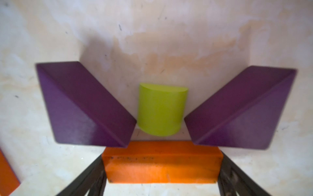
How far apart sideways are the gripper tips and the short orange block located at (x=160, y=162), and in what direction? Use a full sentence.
The lateral offset of the short orange block located at (x=160, y=162) from the gripper fingertips is 0.1 inches right.
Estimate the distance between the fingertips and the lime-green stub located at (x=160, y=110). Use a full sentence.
The straight-line distance between the gripper tips and the lime-green stub located at (x=160, y=110) is 1.9 inches.
